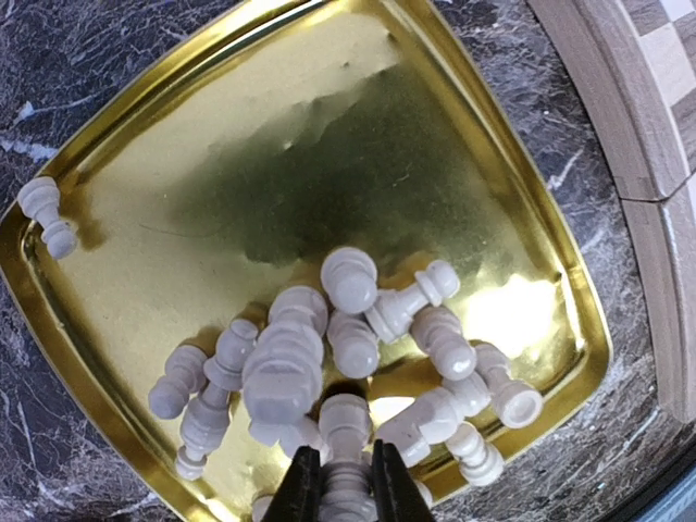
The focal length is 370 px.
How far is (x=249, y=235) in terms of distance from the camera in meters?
0.117

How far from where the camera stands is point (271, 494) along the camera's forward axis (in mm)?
137

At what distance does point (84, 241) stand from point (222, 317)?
59mm

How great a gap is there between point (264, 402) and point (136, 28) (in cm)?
12.9

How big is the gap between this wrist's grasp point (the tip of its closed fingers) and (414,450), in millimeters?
21

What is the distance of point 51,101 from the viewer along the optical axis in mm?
103

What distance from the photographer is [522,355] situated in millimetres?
134

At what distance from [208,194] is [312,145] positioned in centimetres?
3.7

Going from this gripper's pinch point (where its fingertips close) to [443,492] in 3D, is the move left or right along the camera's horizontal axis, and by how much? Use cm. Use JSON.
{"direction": "right", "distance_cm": 4.2}

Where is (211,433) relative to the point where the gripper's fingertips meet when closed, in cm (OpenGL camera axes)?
(-4.5, -0.4, -2.0)

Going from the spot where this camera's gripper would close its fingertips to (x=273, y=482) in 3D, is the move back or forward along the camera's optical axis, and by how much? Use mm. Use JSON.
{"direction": "forward", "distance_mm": 44}

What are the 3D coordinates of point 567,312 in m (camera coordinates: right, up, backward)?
(0.093, -0.021, -0.132)

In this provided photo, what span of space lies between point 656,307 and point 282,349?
0.171m

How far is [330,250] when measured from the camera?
0.394ft

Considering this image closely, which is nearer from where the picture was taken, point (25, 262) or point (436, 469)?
point (25, 262)

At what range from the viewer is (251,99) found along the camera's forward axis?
4.27 inches

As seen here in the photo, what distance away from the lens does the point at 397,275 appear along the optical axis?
0.123 meters

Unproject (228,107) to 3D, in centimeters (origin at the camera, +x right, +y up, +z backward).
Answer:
(-3.5, 4.9, -10.8)

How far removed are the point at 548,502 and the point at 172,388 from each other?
20.7 centimetres

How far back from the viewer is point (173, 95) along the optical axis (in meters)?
0.106

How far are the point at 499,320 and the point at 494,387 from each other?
0.033 metres

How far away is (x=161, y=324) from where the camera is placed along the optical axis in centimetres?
12.1

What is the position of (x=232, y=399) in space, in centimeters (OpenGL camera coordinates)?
(-3.9, -5.0, -12.5)

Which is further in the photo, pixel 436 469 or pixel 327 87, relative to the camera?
pixel 436 469
